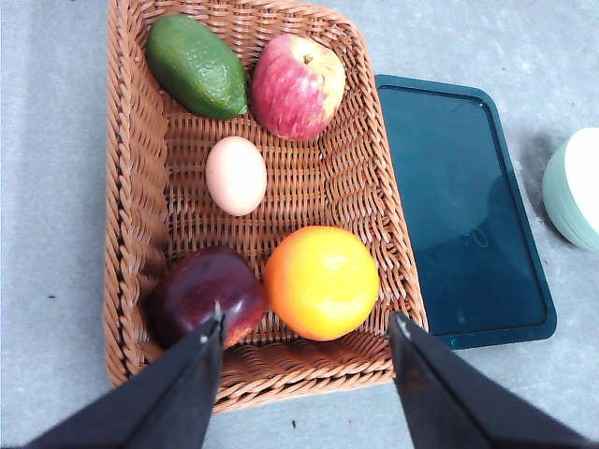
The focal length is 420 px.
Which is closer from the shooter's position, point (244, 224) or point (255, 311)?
point (255, 311)

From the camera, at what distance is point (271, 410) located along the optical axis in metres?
0.30

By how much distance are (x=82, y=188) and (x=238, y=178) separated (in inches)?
4.44

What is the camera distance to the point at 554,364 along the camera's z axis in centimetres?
39.6

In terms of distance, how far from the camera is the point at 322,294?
0.26m

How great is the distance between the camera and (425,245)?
0.39 meters

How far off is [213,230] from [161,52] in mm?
130

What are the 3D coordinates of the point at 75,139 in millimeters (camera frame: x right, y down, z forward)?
(-174, -62, 315)

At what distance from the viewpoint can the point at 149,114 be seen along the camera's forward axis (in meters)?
0.30

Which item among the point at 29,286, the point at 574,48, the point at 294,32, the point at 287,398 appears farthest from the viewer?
the point at 574,48

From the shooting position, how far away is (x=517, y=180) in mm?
463

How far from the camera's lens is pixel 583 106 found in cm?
55.2

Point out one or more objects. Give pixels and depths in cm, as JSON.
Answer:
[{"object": "basket", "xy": [132, 187], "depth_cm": 25.4}, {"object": "egg", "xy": [236, 174], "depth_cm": 29.4}, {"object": "apple", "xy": [298, 86], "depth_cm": 30.3}]

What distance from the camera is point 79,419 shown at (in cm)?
7.5

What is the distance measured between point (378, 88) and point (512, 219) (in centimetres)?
19.1

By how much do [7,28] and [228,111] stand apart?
18.3 centimetres

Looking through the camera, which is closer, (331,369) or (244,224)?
(331,369)

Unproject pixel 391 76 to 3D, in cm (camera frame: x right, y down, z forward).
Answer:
(8.3, -15.2, 44.0)
